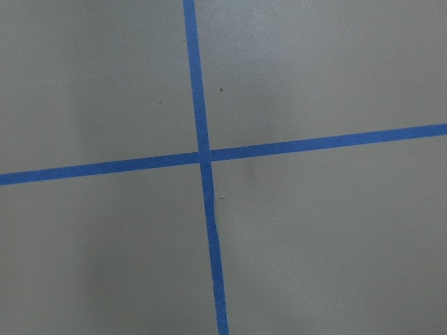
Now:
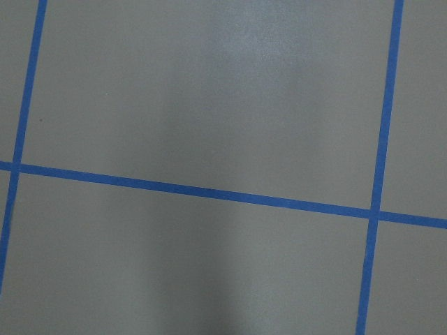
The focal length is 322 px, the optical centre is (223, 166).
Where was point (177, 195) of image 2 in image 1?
[414, 140]
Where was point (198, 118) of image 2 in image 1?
[419, 39]
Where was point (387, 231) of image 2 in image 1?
out of view
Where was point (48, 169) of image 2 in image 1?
[245, 149]
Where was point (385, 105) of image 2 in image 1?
out of view
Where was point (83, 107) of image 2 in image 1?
[269, 60]
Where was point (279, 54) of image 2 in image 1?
out of view
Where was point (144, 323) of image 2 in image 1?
[410, 302]
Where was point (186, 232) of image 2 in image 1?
[436, 182]
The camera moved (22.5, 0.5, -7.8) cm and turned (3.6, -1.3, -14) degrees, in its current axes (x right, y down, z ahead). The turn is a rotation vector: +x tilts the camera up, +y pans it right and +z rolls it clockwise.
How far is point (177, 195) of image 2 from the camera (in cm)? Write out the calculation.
Same point in image 1: (414, 140)
Lens distortion: small
Without the rotation = (414, 140) rotated by (-3.6, 1.3, 14) degrees = (422, 208)
Disparity in x = 422 - 177 = 245 px
Pixels from centre = 422 - 223 = 199 px
Depth = (focal length * move right - pixels from centre * move ahead) / disparity = (322 * 22.5 - 199 * (-7.8)) / 245 = (7245 - (-1552.2)) / 245 = 8797.2 / 245 = 35.9 cm
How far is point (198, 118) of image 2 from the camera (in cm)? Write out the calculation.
Same point in image 1: (419, 39)
Lens distortion: small
Without the rotation = (419, 39) rotated by (-3.6, 1.3, 14) degrees = (448, 111)
Disparity in x = 448 - 198 = 250 px
Pixels from centre = 448 - 223 = 225 px
Depth = (focal length * move right - pixels from centre * move ahead) / disparity = (322 * 22.5 - 225 * (-7.8)) / 250 = (7245 - (-1755)) / 250 = 9000 / 250 = 36.0 cm
